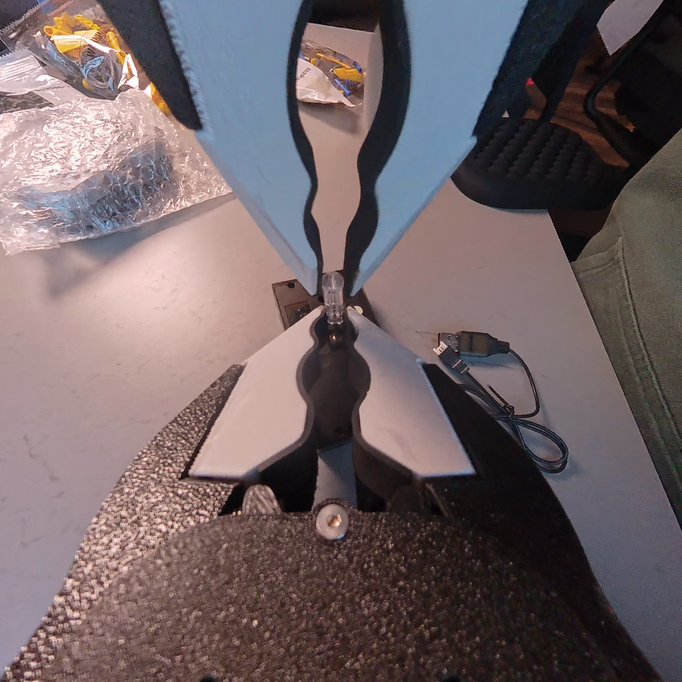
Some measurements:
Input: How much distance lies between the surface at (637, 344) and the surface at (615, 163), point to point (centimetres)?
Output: 208.7cm.
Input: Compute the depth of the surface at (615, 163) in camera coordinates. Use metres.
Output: 1.537m.
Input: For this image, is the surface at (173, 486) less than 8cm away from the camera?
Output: Yes.
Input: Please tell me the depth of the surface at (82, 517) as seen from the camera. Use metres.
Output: 0.137m.
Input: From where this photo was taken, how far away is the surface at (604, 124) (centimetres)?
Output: 115.2cm.
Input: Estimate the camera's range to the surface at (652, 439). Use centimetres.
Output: 18.0cm.
